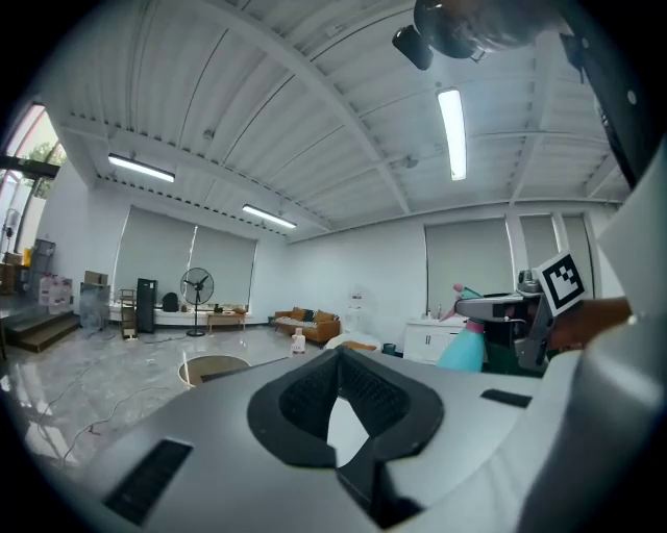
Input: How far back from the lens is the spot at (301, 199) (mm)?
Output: About 2848 millimetres
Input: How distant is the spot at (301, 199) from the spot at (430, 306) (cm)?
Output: About 309.6 centimetres
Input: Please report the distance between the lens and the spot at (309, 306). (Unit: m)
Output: About 4.053 metres
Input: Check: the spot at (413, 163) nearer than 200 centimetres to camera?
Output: Yes
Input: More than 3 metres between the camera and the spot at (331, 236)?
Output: Yes
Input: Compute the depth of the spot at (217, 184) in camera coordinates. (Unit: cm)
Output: About 227.9 centimetres
